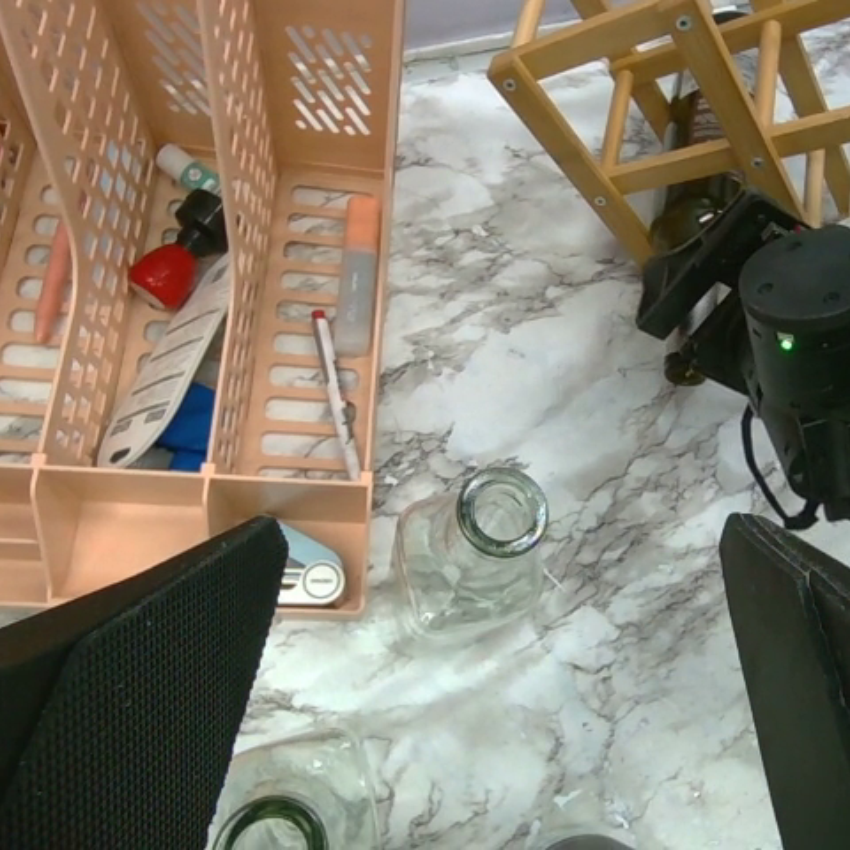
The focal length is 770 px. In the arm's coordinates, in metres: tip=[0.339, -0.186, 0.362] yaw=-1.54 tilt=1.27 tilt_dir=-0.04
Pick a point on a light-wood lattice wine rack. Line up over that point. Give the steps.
Light-wood lattice wine rack: at (633, 43)
Where the gripper would land: (399, 679)
Error right in the image ≈ 0.089 m
Error up in the image ≈ 0.296 m
Image right, in the arm's axes = (cos(yaw), sin(yaw)) = (cos(-1.54), sin(-1.54)) = (0.031, -1.000)
Image up, in the arm's axes = (-sin(yaw), cos(yaw)) = (1.000, 0.031)
Move = error right * image right + error up * image up = 0.089 * (0.031, -1.000) + 0.296 * (1.000, 0.031) = (0.299, -0.080) m
Target = tip + move = (0.339, -0.186) + (0.299, -0.080) = (0.638, -0.266) m
Length of the move = sqrt(0.299^2 + (-0.080)^2) = 0.310 m
Lined up before moving (within 0.02 m)? 0.310 >= 0.02, so no
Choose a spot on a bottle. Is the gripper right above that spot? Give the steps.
Bottle: at (471, 532)
Where the gripper would land: (399, 679)
Error right in the image ≈ 0.007 m
Error up in the image ≈ 0.024 m
Image right, in the arm's axes = (cos(yaw), sin(yaw)) = (cos(-1.54), sin(-1.54)) = (0.031, -1.000)
Image up, in the arm's axes = (-sin(yaw), cos(yaw)) = (1.000, 0.031)
Move = error right * image right + error up * image up = 0.007 * (0.031, -1.000) + 0.024 * (1.000, 0.031) = (0.024, -0.006) m
Target = tip + move = (0.339, -0.186) + (0.024, -0.006) = (0.363, -0.192) m
Length of the move = sqrt(0.024^2 + (-0.006)^2) = 0.025 m
Lined up (within 0.02 m)? 0.025 >= 0.02, so no
